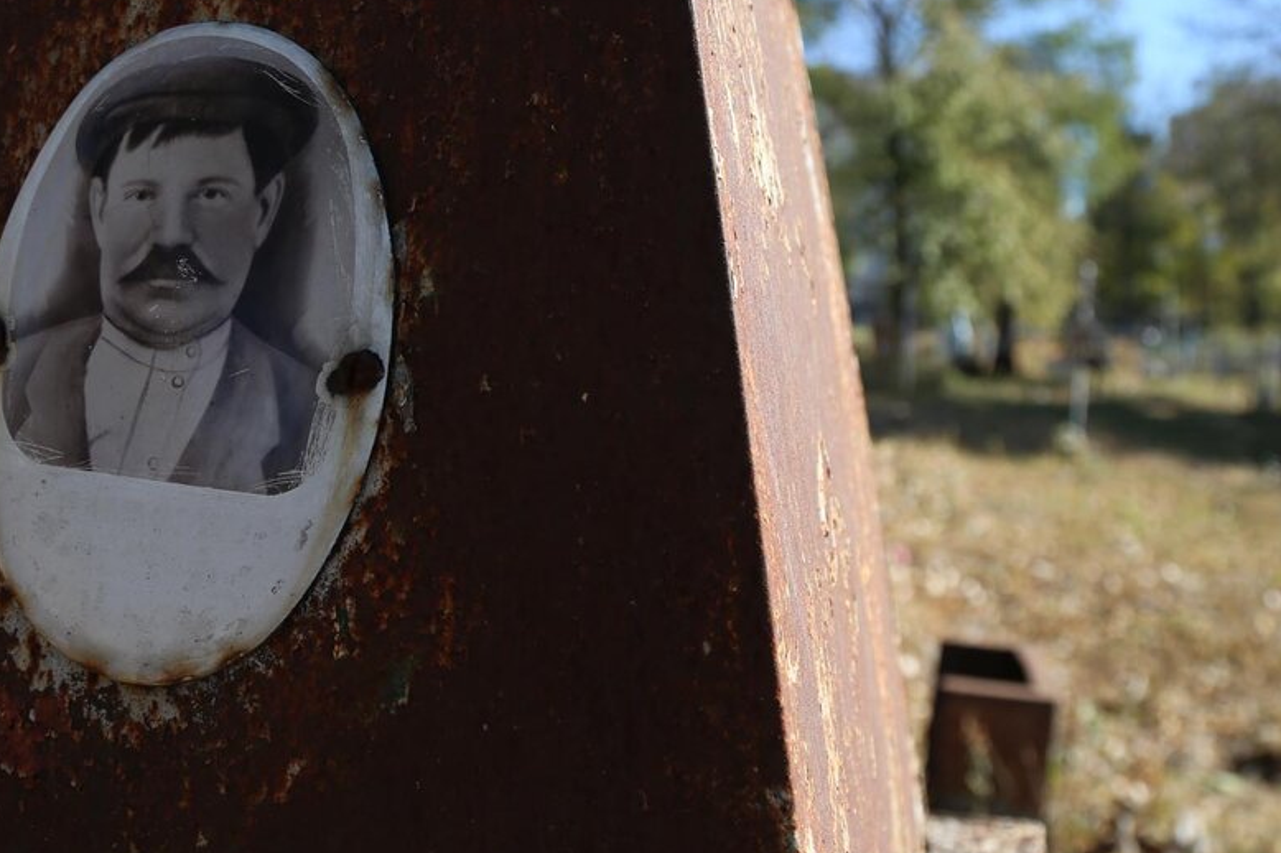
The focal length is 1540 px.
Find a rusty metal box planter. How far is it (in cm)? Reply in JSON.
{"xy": [990, 731], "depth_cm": 112.8}
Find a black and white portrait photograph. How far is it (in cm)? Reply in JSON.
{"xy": [181, 348], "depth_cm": 43.3}
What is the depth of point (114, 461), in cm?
43.7
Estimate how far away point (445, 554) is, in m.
0.40
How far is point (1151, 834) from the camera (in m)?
1.40
